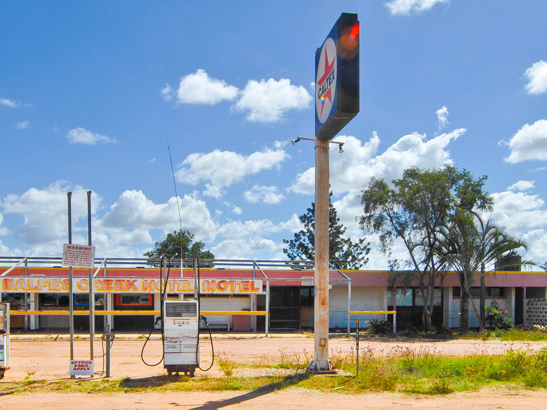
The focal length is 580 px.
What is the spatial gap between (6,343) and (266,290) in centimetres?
1434

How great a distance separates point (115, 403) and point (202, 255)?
180 feet

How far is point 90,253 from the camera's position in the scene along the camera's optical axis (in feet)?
39.7

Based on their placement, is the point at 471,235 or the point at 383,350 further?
the point at 471,235

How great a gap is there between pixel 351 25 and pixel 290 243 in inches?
1768

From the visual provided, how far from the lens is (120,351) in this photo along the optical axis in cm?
1791

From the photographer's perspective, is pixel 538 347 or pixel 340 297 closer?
pixel 538 347

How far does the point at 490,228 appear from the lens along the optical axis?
27601 mm

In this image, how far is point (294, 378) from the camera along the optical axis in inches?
479

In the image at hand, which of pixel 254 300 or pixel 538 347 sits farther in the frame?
pixel 254 300

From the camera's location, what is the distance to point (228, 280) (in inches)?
988

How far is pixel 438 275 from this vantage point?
29.2m

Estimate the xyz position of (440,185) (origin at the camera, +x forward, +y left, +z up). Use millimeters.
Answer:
(28576, -8202, 976)

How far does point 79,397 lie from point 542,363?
9.98m

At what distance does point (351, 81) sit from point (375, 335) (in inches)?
696

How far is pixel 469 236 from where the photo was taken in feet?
89.7

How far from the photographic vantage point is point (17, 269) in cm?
2628

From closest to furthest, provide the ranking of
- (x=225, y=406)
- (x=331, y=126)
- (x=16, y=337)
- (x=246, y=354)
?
(x=225, y=406) → (x=331, y=126) → (x=246, y=354) → (x=16, y=337)

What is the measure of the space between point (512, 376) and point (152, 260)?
1773 centimetres

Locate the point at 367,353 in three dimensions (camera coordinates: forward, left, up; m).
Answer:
(17.00, -2.73, -4.28)

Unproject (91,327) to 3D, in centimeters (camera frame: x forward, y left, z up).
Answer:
(1325, 410, -275)

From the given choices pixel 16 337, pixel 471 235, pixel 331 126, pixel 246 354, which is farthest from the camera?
pixel 471 235

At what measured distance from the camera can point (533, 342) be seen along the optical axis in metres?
22.9
